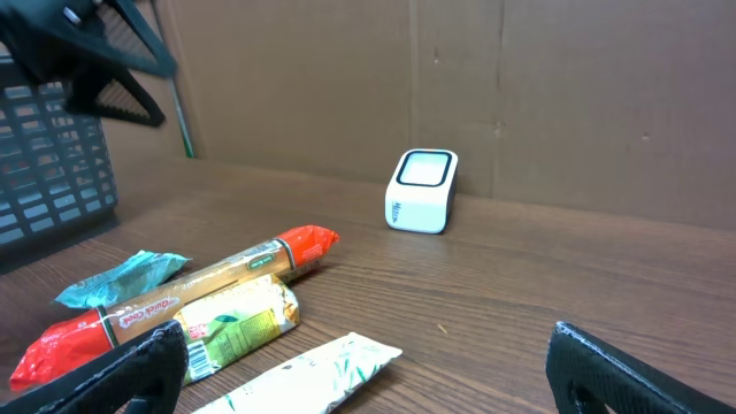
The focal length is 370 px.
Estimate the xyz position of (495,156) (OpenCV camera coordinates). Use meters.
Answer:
(0.213, -0.079, 0.609)

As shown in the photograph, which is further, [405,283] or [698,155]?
[698,155]

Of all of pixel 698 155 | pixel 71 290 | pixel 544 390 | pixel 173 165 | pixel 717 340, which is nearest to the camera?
pixel 544 390

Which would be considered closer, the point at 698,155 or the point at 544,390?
the point at 544,390

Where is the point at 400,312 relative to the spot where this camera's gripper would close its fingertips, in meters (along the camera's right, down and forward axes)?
(0.038, 0.076, 0.294)

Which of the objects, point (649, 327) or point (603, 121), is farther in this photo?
point (603, 121)

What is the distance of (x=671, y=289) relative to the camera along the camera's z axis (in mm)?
386

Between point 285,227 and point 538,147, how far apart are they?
410mm

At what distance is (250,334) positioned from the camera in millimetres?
347

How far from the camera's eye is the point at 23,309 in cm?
44.4

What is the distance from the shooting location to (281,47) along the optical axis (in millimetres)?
757

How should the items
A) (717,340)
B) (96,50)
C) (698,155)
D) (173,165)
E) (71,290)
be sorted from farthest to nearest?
(173,165) → (698,155) → (71,290) → (717,340) → (96,50)

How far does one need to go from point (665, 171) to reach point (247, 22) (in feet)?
2.587

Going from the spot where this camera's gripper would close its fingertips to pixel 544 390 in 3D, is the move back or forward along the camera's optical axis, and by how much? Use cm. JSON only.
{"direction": "forward", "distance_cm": 19.7}

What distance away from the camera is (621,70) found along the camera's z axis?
47.9 cm

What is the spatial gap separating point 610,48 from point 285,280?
50.2 cm

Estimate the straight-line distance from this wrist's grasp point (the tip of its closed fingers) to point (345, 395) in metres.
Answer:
0.211

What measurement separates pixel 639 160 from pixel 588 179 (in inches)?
2.65

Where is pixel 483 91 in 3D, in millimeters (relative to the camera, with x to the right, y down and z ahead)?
(185, -177, 578)

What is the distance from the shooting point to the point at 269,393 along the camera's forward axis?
0.859 ft

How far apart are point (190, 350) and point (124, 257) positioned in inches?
11.73

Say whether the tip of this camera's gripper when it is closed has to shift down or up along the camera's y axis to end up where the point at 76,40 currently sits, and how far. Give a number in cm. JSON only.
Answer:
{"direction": "up", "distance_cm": 15.2}

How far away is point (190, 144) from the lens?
42.48 inches

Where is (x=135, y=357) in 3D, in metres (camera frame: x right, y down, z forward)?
(-0.046, 0.031, 0.075)

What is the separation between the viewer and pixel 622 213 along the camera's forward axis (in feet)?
1.776

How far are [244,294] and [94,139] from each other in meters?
0.411

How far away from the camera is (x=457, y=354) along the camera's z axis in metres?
0.331
